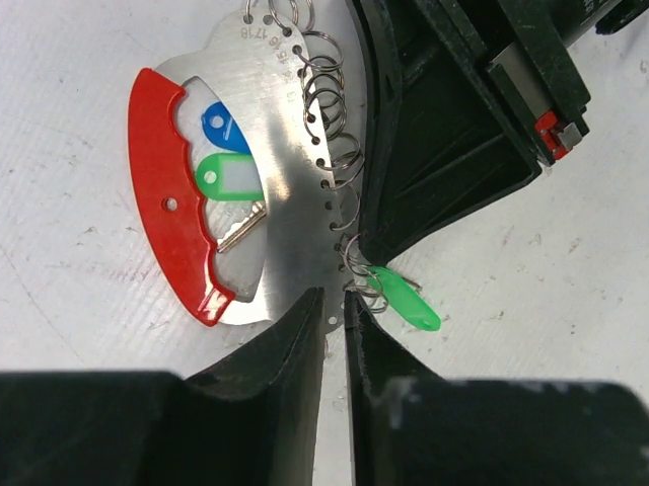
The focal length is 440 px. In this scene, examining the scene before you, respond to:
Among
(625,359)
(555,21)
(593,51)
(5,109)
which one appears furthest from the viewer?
(625,359)

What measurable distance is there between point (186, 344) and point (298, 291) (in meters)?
0.060

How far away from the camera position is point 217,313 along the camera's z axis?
0.213 m

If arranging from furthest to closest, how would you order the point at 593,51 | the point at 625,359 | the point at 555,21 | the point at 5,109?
1. the point at 625,359
2. the point at 593,51
3. the point at 5,109
4. the point at 555,21

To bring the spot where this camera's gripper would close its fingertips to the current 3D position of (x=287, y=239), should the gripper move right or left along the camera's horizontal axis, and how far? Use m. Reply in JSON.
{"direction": "left", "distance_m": 0.020}

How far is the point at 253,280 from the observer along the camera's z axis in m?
0.215

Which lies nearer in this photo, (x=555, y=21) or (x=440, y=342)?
(x=555, y=21)

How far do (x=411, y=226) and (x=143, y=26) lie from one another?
14.6 cm

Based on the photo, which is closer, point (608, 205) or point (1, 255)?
point (1, 255)

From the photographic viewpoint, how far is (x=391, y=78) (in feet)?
0.472

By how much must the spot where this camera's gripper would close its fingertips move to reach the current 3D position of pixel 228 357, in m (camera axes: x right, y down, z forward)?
(-0.023, 0.004, -0.061)

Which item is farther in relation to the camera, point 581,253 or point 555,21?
point 581,253

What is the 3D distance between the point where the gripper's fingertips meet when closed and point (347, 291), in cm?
6.2

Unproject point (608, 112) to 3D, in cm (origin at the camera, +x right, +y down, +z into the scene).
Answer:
(15.4, -7.0, 22.7)

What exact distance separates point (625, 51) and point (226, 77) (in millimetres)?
207

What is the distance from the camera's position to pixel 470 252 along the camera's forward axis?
22.7cm

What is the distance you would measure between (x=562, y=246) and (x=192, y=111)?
0.664ft

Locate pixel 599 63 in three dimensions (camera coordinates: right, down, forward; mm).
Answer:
(146, -95, 223)

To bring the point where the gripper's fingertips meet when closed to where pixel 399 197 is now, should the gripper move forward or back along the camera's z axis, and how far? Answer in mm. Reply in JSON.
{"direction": "forward", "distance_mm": 28}

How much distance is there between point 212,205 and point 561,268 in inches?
7.39

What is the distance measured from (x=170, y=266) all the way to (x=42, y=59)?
103 millimetres

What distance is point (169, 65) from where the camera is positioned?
7.70 inches

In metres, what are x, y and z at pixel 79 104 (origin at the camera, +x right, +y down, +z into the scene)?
(-0.106, -0.060, 0.197)

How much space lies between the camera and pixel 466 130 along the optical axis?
162 millimetres

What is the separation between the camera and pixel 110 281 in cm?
20.7

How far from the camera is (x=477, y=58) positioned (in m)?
0.138

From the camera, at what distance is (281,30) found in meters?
0.192
